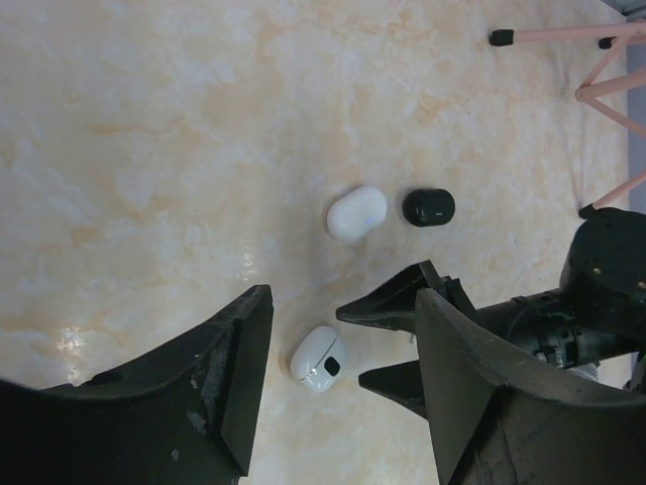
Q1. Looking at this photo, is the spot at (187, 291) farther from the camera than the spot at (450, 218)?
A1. No.

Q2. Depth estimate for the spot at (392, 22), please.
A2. 443 millimetres.

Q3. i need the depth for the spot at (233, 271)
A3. 349 millimetres.

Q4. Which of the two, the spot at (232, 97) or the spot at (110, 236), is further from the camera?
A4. The spot at (232, 97).

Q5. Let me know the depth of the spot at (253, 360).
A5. 120 millimetres.

